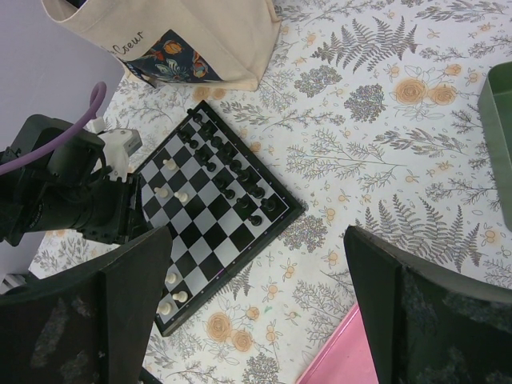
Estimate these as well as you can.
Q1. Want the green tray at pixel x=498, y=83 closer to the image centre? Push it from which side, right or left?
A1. right

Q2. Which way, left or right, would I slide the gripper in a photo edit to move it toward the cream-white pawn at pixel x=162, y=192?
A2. left

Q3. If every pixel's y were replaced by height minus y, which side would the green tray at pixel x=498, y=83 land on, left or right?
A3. right

